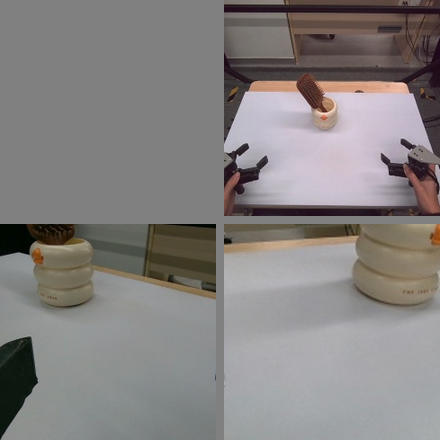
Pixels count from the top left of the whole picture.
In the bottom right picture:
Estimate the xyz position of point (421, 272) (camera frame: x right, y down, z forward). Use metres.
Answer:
(0.093, -0.062, 0.327)

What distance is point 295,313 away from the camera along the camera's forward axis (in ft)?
1.033

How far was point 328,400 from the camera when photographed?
0.220 meters

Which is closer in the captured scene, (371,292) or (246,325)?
(246,325)

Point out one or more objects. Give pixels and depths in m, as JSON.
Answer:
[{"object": "holder", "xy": [402, 254], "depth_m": 0.318}]

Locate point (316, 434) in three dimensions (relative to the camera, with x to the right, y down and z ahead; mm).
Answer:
(-9, 61, 196)

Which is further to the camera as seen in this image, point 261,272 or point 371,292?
point 261,272

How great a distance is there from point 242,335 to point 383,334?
0.414 feet

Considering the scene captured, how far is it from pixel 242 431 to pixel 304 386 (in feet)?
0.179

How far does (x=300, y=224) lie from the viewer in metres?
1.589

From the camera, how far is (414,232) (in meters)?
0.302

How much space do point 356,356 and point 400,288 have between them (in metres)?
0.109

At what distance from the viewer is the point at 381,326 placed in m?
0.312

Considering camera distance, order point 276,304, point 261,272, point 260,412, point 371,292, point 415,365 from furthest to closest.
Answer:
point 261,272 → point 371,292 → point 276,304 → point 415,365 → point 260,412

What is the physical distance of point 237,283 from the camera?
1.165ft

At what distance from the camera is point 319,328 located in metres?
0.297

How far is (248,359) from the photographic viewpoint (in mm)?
247

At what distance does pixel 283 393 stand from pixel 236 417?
0.115 feet
